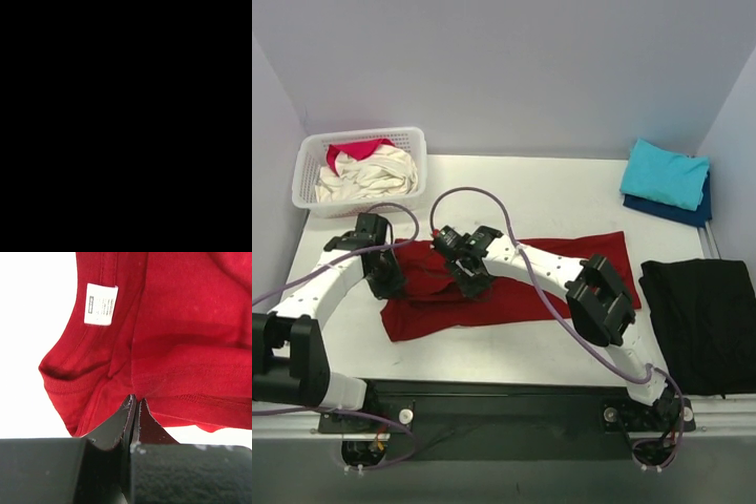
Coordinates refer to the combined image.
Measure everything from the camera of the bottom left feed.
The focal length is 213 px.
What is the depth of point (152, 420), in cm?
9.8
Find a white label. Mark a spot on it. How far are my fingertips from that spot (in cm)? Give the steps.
Where the fingertips would meet: at (136, 401), depth ≈ 14.9 cm
White label: at (100, 304), depth ≈ 14.4 cm
Ahead = object depth − fingertip depth = 14.4 − 14.9 = -0.5 cm
Right of the fingertips ≈ -2.4 cm
Down from the fingertips ≈ -6.7 cm
Total distance = √(ahead² + right² + down²) = √((-0.5)² + (-2.4)² + (-6.7)²) = 7.1 cm
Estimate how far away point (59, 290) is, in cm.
14.5
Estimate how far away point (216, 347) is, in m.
0.164
